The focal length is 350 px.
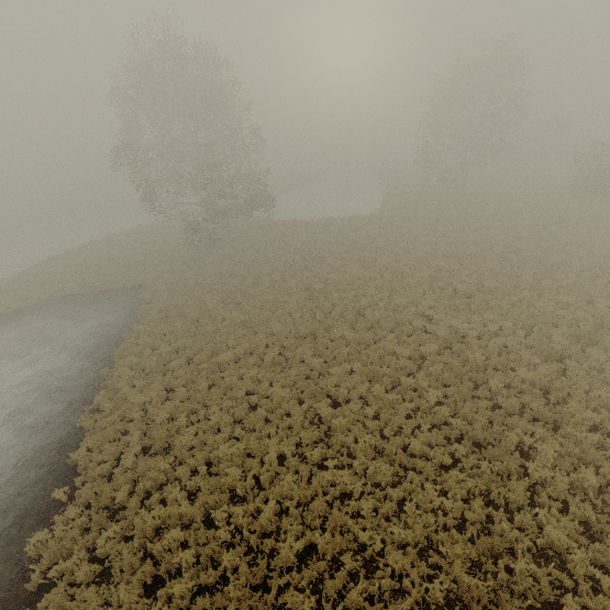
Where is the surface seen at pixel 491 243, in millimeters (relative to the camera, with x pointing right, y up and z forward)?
(13626, 4455, 25771)

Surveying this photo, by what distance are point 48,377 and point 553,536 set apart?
880 inches

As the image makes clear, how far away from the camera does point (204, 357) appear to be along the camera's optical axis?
17.5m

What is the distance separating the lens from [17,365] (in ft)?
67.2

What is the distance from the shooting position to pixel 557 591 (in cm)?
720

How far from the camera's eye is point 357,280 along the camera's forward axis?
23.5 meters

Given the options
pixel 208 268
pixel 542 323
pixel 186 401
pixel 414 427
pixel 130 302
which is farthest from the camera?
pixel 208 268

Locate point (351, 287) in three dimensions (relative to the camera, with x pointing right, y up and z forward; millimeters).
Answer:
(2913, 1082, 22253)

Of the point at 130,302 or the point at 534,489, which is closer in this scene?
the point at 534,489

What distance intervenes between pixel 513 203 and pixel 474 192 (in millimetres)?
6363

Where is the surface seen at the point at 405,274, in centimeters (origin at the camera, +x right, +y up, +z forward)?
(674, 204, 2376)

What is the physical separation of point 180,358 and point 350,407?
9049mm

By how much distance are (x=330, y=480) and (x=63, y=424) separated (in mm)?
12081

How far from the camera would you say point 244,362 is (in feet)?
53.8

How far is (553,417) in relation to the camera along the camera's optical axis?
448 inches

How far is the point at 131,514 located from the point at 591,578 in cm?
1193

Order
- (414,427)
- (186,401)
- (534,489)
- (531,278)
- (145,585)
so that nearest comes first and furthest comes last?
(145,585) < (534,489) < (414,427) < (186,401) < (531,278)

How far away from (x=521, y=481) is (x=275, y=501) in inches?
272

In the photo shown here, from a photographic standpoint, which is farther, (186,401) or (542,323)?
(542,323)

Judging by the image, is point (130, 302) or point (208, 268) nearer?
point (130, 302)

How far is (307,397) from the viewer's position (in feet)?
45.6

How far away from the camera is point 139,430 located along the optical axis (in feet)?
45.4
